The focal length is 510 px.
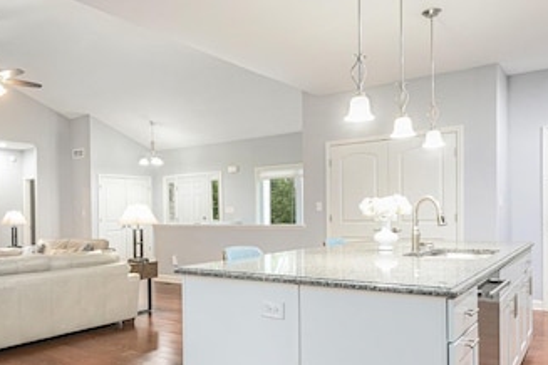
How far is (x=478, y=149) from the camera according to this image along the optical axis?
5.86 m

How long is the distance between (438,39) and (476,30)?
31 centimetres

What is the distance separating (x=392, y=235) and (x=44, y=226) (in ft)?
26.9

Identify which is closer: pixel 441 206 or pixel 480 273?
pixel 480 273

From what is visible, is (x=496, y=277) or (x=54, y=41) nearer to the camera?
(x=496, y=277)

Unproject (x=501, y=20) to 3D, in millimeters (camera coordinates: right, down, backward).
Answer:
(1809, -1305, -4466)

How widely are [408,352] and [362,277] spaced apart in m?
0.35

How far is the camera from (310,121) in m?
6.96

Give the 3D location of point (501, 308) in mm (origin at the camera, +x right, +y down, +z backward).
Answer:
(1123, 641, -2724)

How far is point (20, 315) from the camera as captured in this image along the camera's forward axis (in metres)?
4.02

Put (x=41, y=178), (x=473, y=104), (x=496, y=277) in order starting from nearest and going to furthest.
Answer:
(x=496, y=277) < (x=473, y=104) < (x=41, y=178)

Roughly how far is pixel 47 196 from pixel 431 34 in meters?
8.16

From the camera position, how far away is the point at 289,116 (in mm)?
9270

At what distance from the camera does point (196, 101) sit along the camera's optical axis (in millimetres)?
8991

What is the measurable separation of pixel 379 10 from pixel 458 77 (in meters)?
2.28

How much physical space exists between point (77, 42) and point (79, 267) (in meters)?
4.17

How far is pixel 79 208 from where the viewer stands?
1011 cm

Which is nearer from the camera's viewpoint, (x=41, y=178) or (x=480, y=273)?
(x=480, y=273)

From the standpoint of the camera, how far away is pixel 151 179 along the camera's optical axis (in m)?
11.6

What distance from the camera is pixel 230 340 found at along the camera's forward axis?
2.45m

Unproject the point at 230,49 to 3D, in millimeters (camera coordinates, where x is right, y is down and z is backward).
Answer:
(-436, -1261, -4853)

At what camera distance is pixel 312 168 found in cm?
692

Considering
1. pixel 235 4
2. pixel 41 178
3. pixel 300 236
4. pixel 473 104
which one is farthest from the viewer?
pixel 41 178
